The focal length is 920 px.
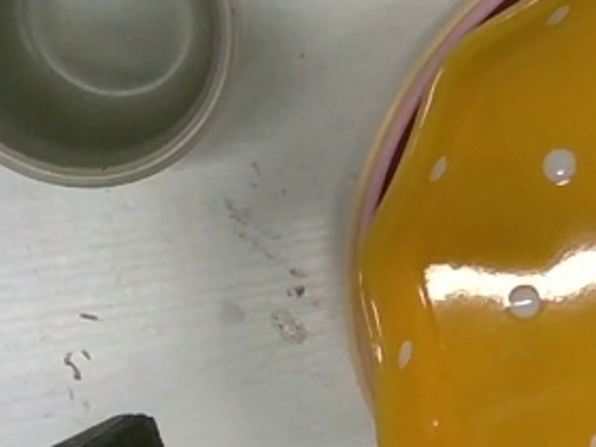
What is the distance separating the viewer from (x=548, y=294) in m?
0.228

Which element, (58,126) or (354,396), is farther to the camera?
(354,396)

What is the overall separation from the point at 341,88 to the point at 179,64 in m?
0.043

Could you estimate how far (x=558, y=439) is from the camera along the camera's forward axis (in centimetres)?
23.6

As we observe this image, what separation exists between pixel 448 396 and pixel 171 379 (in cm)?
8.9

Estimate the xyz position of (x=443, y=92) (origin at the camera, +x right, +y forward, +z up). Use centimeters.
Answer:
(3.3, 20.7, 2.9)

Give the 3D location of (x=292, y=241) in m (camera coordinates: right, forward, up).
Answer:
(0.000, 0.271, -0.006)

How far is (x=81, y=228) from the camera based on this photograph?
0.269 m

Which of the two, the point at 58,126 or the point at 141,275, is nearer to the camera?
the point at 58,126

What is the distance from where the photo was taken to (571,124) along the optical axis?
0.217m

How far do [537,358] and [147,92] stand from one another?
121mm

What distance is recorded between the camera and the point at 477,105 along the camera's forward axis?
0.701 feet

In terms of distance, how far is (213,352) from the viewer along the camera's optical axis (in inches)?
10.96

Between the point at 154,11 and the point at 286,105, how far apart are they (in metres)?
0.041

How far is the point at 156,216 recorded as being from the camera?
0.882ft

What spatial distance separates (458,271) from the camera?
8.92 inches

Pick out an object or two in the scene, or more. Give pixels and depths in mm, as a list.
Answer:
- grey-green cup (67, 13): 248 mm
